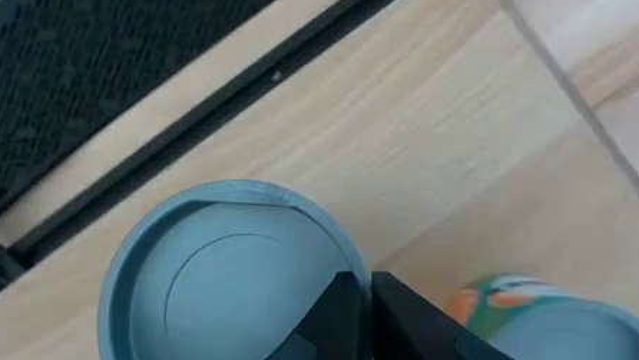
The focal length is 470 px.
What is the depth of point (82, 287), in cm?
20.5
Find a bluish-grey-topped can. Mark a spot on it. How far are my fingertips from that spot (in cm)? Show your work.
Where the fingertips would meet: at (364, 294), depth ≈ 11.0 cm
Bluish-grey-topped can: at (228, 260), depth ≈ 11.6 cm
Ahead = object depth - fingertip depth = 11.6 - 11.0 = 0.6 cm
Right of the fingertips ≈ -3.3 cm
Down from the fingertips ≈ -0.7 cm
Distance = √(ahead² + right² + down²) = √(0.6² + (-3.3)² + (-0.7)²) = 3.4 cm
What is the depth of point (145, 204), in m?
0.203
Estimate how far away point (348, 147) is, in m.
0.198
